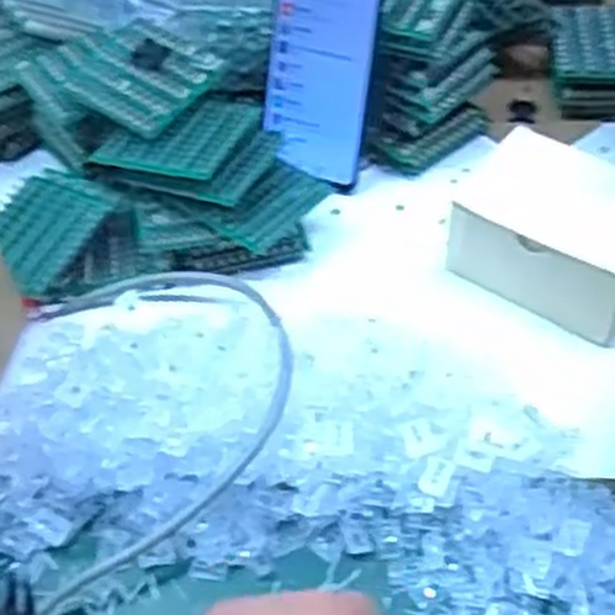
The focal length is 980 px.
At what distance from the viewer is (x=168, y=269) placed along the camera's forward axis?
65.9cm

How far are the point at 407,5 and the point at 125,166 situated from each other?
0.730 feet

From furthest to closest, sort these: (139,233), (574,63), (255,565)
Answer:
(574,63) → (139,233) → (255,565)

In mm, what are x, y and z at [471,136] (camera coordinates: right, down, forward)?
(123, -128, 746)

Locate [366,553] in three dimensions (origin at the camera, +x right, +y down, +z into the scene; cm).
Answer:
(3.3, 13.8, 53.9)

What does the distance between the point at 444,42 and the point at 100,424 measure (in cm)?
35.2

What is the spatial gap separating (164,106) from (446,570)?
13.78 inches

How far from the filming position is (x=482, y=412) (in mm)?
558

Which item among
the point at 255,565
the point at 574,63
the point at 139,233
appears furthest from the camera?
the point at 574,63

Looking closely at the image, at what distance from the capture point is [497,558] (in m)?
0.522

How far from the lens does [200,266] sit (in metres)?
0.657

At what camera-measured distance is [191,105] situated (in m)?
0.665

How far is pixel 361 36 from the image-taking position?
2.155ft

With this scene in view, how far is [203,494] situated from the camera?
21.44 inches

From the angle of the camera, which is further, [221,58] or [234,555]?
[221,58]

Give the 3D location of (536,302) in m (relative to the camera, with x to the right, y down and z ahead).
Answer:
(0.141, -0.003, 0.606)

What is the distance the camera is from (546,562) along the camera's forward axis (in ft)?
1.680

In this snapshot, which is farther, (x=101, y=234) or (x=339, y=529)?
(x=101, y=234)

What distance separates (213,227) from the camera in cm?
64.4

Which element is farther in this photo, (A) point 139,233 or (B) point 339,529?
(A) point 139,233

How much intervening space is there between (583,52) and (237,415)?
0.389 metres

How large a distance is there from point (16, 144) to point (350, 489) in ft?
1.289

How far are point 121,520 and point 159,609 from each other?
5.7 cm
